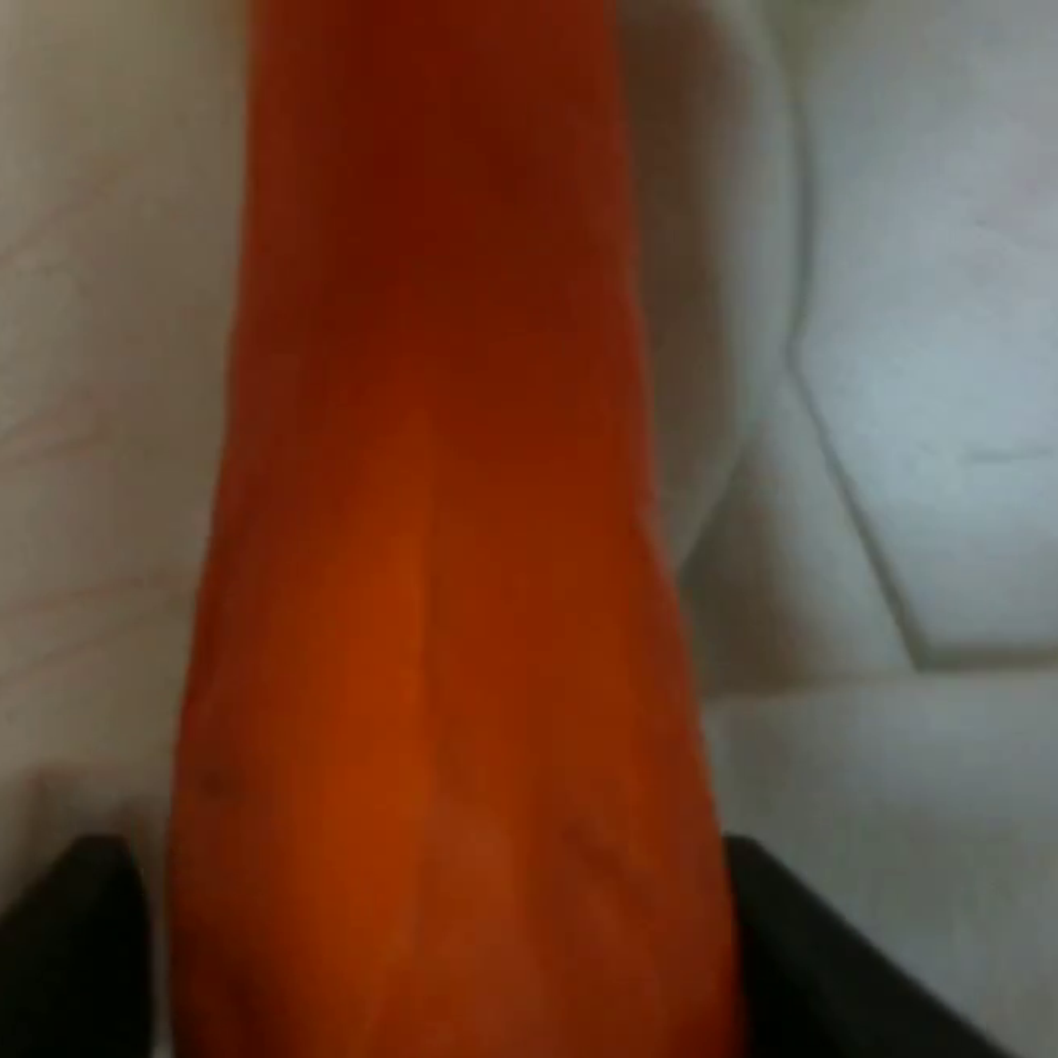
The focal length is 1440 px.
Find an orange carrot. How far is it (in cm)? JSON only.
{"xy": [455, 927], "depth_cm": 7.8}
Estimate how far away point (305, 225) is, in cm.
9.7
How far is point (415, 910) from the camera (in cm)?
7.9
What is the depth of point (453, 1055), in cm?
7.7
